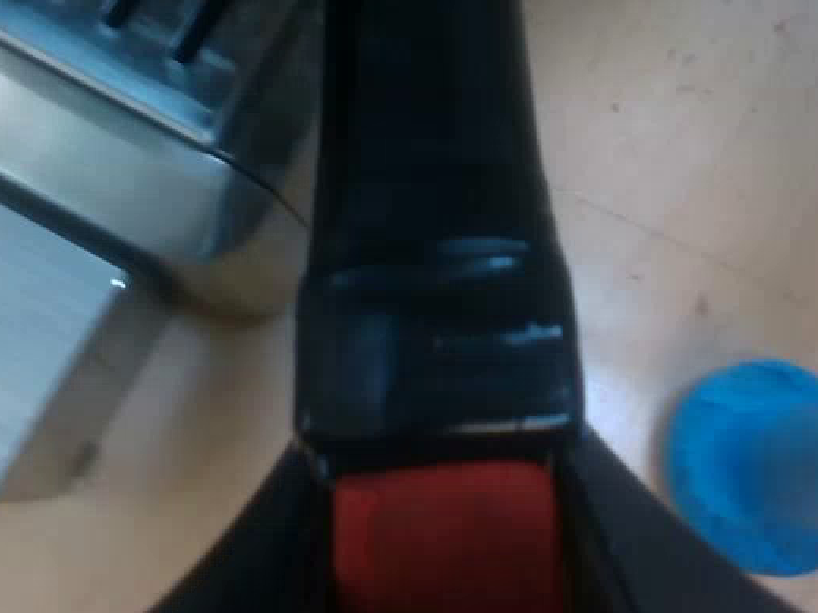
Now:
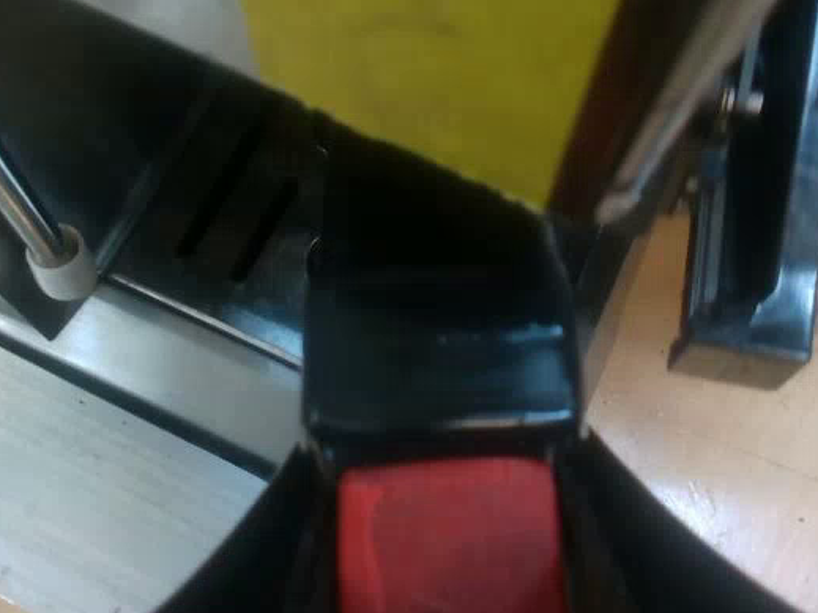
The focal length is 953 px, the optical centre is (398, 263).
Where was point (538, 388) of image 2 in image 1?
moved
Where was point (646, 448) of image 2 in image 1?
hidden
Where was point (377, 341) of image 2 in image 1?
moved
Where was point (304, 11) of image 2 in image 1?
out of view
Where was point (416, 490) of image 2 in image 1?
moved
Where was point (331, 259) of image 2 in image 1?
moved
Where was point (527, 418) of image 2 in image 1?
moved
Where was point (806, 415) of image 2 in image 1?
[657, 162]
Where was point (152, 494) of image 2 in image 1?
out of view
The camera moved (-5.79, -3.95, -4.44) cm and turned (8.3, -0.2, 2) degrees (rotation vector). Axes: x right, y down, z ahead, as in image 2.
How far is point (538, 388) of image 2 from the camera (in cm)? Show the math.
Match in image 1: it moved, so can't triangulate
Depth ≈ 8.6 cm
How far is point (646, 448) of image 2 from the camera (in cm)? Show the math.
Match in image 1: hidden, so can't triangulate
Depth ≈ 29.5 cm
